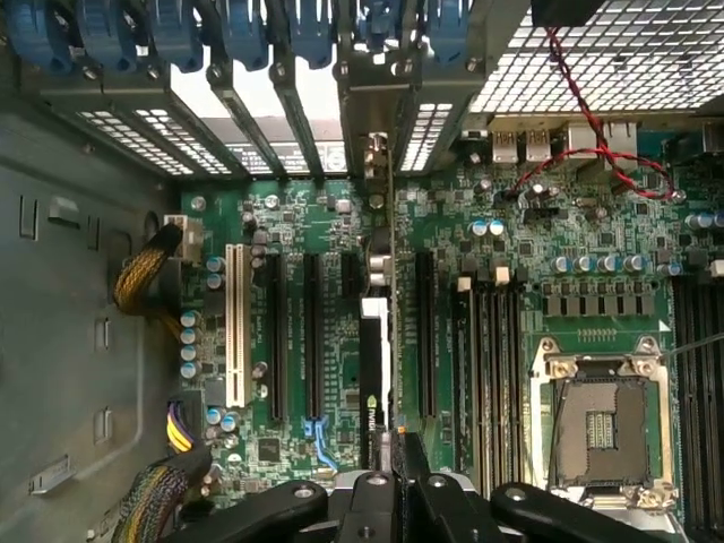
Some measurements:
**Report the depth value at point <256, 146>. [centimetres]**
Somewhere near 20.0 centimetres.

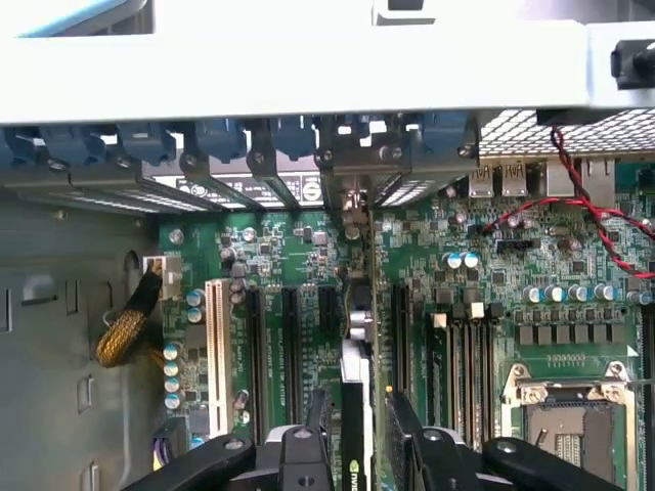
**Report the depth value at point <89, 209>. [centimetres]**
Somewhere near 17.6 centimetres.

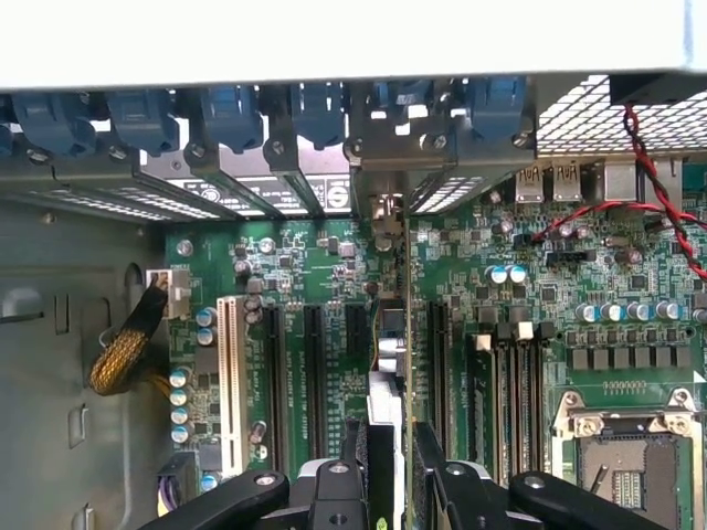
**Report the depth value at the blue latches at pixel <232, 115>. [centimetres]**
Somewhere near 9.6 centimetres.

